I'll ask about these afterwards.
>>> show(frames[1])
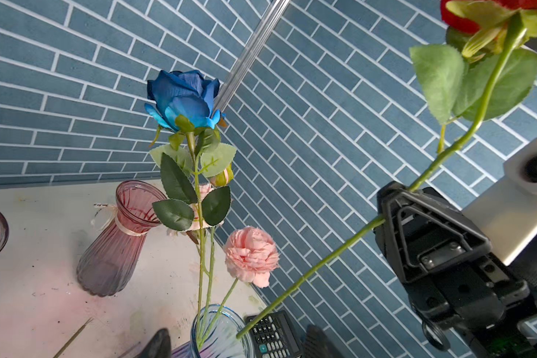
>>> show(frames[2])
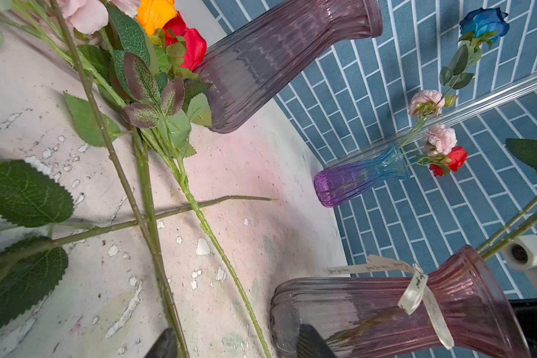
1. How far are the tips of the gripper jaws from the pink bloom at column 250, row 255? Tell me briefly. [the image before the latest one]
About 211 millimeters.
